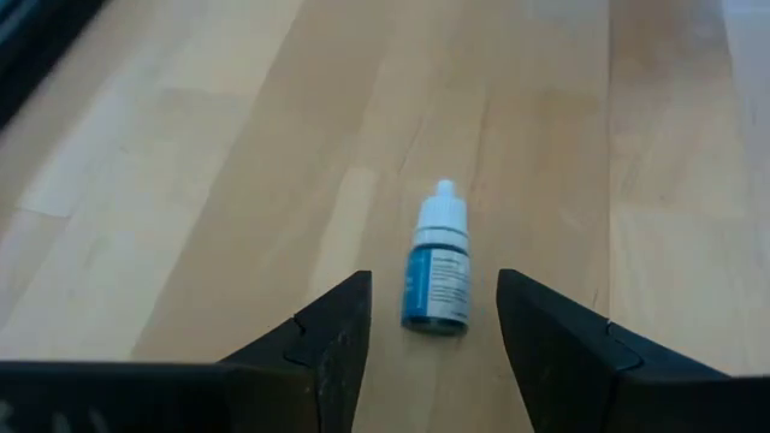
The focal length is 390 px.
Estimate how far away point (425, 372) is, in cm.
11.1
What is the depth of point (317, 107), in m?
0.156
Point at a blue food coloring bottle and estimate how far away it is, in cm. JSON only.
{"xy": [438, 271], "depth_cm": 11.7}
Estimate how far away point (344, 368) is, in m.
0.074
